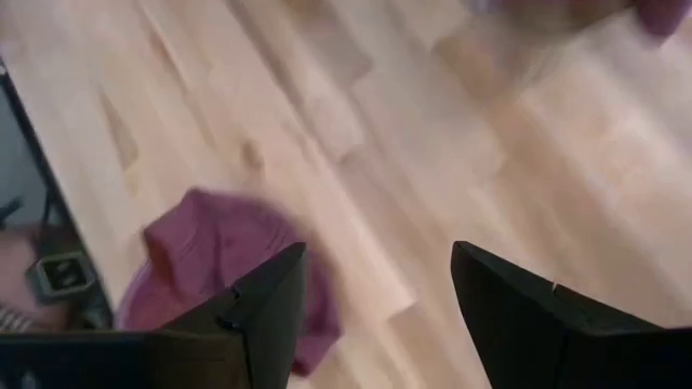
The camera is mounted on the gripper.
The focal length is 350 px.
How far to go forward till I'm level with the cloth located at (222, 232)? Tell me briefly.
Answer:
20.6 cm.
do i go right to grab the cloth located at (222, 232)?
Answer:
Nope
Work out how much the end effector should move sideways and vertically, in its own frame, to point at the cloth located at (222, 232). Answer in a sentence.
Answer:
Go 13.5 cm left and 9.5 cm down.
